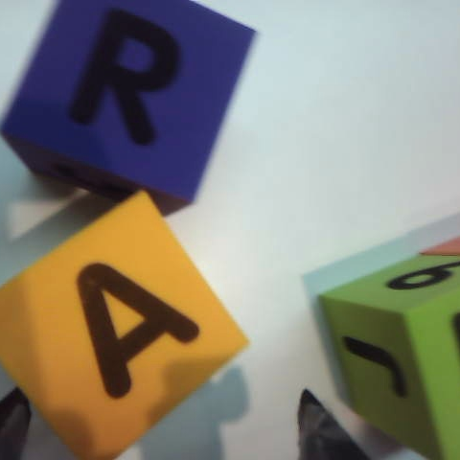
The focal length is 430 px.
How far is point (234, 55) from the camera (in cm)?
11.0
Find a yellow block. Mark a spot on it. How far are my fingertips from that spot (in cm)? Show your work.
Where the fingertips would meet: at (162, 405), depth: about 9.5 cm
Yellow block: at (107, 325), depth: about 9.5 cm
Forward = object depth - fingertip depth = 9.5 - 9.5 = 0.0 cm
Right of the fingertips: about -1.2 cm
Down from the fingertips: about -1.7 cm
Total distance = sqrt(forward^2 + right^2 + down^2) = sqrt(0.0^2 + (-1.2)^2 + (-1.7)^2) = 2.1 cm
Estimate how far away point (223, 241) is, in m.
0.161
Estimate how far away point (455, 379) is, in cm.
12.4
